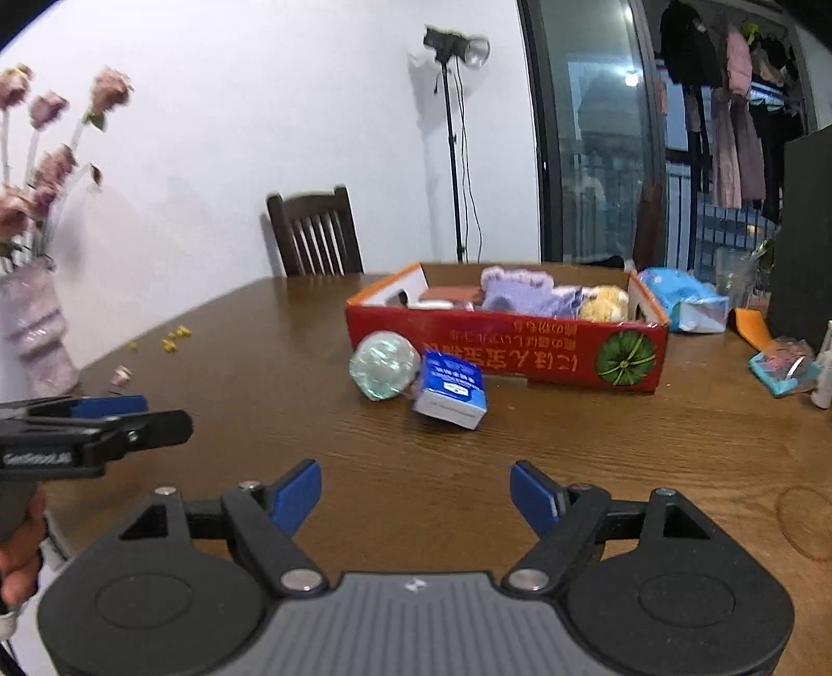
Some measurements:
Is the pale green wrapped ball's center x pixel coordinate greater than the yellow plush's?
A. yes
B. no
B
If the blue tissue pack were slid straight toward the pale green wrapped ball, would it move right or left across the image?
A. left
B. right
A
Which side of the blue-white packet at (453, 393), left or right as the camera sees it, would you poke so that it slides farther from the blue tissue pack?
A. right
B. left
A
